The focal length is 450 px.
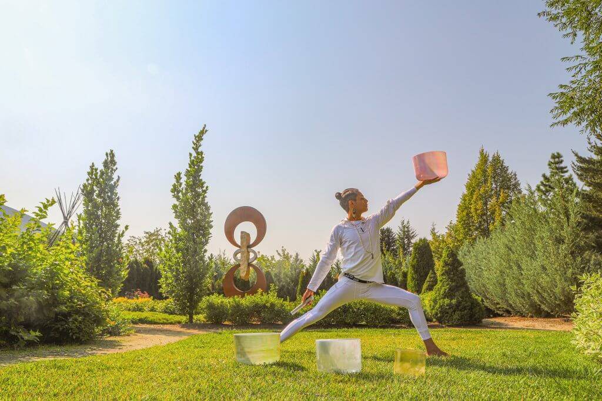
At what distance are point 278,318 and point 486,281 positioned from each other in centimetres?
829

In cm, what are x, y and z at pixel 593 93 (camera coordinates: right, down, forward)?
(834, -307, 1273)

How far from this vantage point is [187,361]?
5055 mm

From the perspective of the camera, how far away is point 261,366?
461 cm

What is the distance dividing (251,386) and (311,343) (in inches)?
132

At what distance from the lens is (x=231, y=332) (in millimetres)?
9219

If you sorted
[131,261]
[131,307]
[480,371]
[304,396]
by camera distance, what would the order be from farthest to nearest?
1. [131,261]
2. [131,307]
3. [480,371]
4. [304,396]

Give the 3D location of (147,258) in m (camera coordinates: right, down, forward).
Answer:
(-10.50, 3.94, 30.48)

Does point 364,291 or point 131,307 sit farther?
point 131,307

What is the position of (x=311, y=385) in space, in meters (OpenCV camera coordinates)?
(0.09, 1.59, 3.83)

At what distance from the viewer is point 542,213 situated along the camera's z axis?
1344 centimetres

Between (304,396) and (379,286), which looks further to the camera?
(379,286)

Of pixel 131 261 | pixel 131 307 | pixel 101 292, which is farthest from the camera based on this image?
pixel 131 261

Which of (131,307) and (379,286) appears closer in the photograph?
(379,286)

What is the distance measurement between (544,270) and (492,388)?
10636mm

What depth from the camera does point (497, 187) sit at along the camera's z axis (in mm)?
34281

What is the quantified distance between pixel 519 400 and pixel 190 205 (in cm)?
1094

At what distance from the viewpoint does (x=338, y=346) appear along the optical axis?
424 centimetres

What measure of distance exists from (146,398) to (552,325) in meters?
12.0

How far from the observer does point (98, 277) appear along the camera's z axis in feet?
37.7

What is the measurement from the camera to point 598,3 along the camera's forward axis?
1226 cm

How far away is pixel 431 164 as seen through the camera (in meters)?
5.07

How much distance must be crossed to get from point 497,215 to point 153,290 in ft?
77.2
